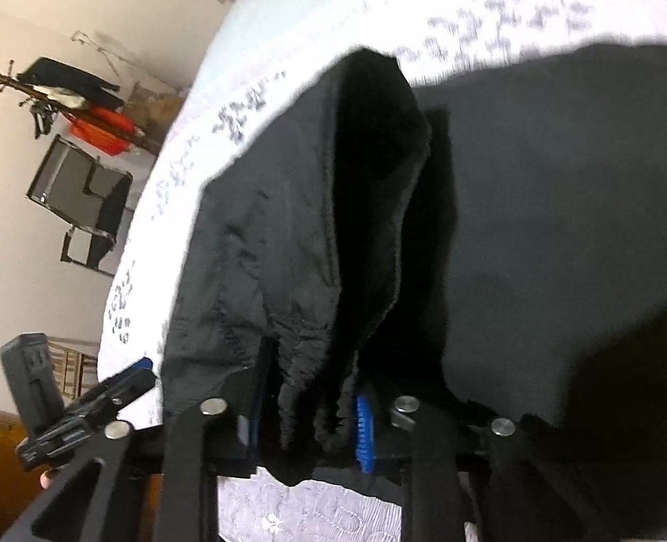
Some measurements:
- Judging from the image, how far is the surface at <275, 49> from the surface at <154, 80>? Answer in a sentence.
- That's roughly 227.3 centimetres.
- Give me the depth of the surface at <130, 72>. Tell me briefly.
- Close to 178.6 centimetres.
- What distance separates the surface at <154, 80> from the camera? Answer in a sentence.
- That's 197.1 centimetres.
